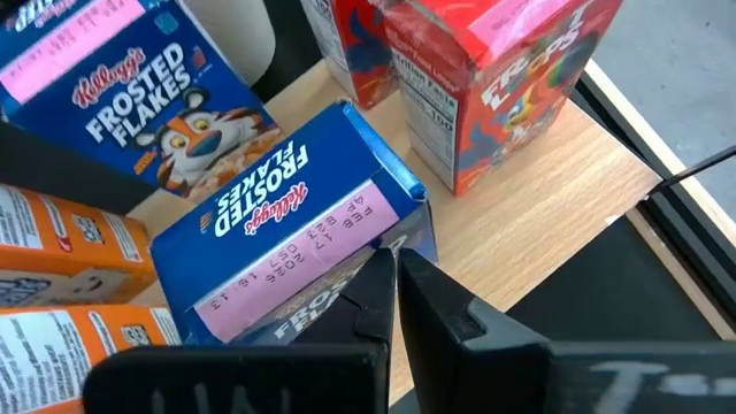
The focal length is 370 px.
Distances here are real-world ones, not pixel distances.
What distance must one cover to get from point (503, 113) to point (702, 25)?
1411mm

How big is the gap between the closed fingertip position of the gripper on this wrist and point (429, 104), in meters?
0.064

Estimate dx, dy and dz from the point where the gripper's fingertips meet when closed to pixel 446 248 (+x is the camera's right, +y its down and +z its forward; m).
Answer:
(0.035, 0.005, 0.101)

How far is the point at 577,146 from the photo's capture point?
212 mm

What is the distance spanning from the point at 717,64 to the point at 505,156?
4.280 ft

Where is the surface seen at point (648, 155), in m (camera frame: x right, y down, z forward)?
(0.176, -0.032, 0.231)

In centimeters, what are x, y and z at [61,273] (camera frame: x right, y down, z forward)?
(-14.4, 3.2, 17.5)

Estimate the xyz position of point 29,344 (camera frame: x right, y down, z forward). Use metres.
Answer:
(-0.117, 0.048, 0.128)

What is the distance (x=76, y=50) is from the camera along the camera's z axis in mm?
129

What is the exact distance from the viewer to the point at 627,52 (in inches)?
43.61

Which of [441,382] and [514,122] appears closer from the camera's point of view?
[441,382]

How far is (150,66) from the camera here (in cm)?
14.7

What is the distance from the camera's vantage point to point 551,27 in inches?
4.29

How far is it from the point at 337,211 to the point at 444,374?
0.171ft

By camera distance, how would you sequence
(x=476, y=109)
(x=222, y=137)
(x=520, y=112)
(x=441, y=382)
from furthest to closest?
1. (x=222, y=137)
2. (x=520, y=112)
3. (x=476, y=109)
4. (x=441, y=382)

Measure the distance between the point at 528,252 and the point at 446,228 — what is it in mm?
45

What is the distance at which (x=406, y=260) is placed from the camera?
0.095 meters

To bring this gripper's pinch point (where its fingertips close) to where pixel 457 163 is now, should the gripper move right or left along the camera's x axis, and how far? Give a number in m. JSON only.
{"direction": "right", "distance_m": 0.030}

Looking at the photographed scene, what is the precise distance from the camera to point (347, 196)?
0.103m

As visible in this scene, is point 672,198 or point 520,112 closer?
point 520,112

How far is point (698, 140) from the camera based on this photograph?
1010 mm

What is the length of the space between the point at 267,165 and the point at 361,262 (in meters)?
0.044

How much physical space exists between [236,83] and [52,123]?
7.5 centimetres

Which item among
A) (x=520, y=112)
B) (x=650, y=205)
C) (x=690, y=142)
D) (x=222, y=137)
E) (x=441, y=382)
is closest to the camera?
(x=441, y=382)

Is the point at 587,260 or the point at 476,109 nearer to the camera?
the point at 476,109

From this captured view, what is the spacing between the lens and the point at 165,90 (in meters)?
0.159

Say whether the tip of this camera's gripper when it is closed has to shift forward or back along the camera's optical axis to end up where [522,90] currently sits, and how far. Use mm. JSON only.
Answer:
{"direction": "forward", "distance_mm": 32}
